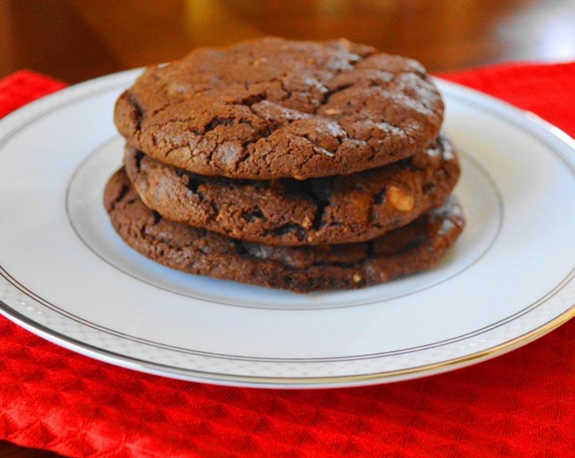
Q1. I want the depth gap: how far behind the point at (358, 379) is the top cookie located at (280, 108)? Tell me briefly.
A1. Close to 4.0 cm.

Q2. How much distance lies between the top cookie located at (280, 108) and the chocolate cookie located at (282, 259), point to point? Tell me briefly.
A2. Estimated: 3.8 cm.

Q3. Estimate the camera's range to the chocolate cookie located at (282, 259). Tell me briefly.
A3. 28.3 cm, roughly.

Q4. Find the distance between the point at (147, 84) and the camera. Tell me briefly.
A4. It's roughly 29.6 cm from the lens.

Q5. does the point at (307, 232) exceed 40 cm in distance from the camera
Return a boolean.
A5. false

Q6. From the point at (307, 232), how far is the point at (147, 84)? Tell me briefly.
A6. About 6.1 cm, straight-line.

